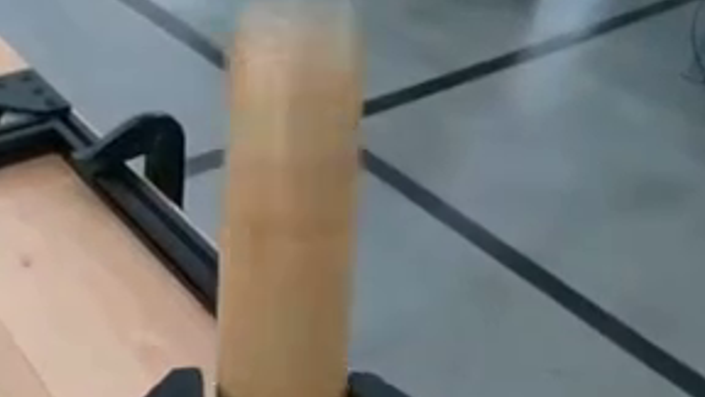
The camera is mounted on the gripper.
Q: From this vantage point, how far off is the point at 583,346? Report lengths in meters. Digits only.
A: 1.761
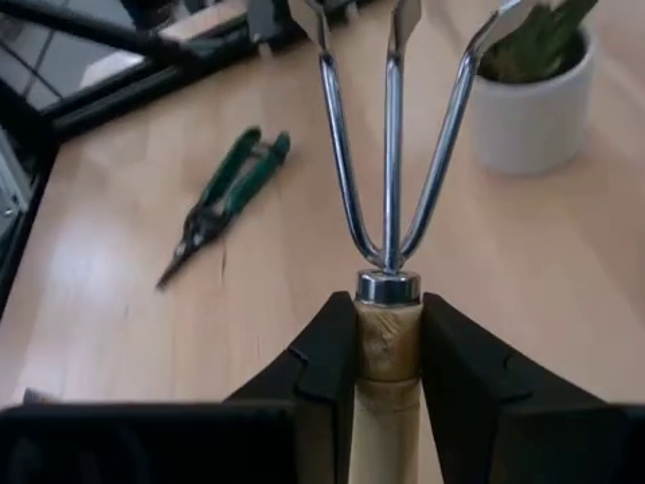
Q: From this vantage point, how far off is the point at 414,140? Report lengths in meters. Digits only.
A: 0.341
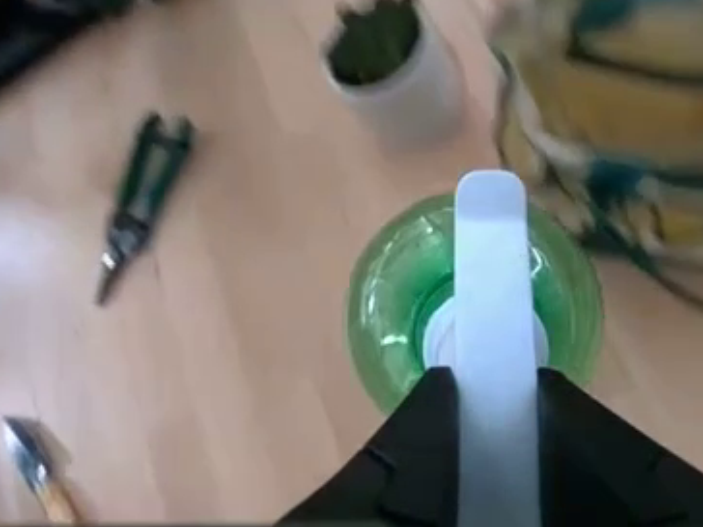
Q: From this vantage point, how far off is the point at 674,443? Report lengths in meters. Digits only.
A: 0.321
